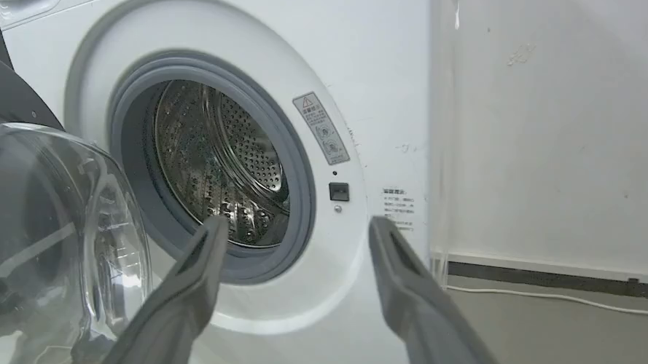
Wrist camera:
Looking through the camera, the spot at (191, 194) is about 64.0cm away.
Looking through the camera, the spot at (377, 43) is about 31.3cm away.
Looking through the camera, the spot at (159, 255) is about 54.8cm away.
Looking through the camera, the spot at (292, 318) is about 50.5cm away.
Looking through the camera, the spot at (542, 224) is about 84.3cm away.
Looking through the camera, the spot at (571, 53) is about 70.5cm away.
